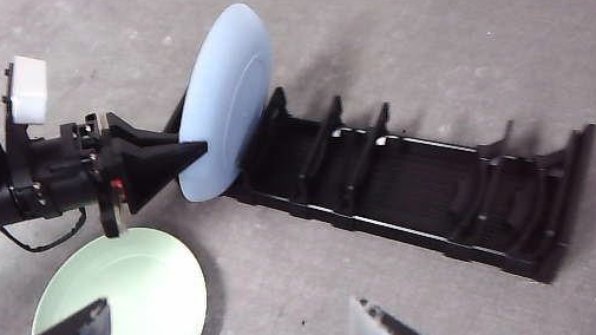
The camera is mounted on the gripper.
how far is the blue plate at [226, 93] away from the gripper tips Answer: Distance is 36.2cm.
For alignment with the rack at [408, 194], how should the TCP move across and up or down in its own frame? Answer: It's 17.3cm to the right and 11.0cm down.
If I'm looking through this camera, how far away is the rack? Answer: Looks like 54.5cm.
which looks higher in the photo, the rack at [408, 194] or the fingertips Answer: In the photo, the rack at [408, 194] appears higher than the fingertips.
